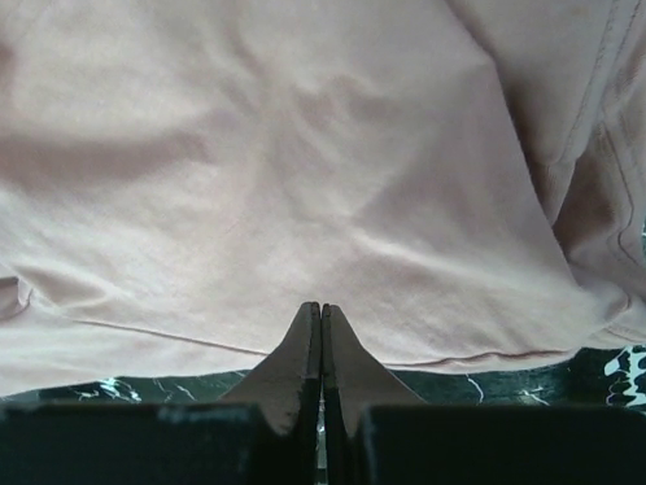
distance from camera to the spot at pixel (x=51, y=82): 0.148 m
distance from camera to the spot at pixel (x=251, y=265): 0.180 m
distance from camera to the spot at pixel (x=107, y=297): 0.203 m
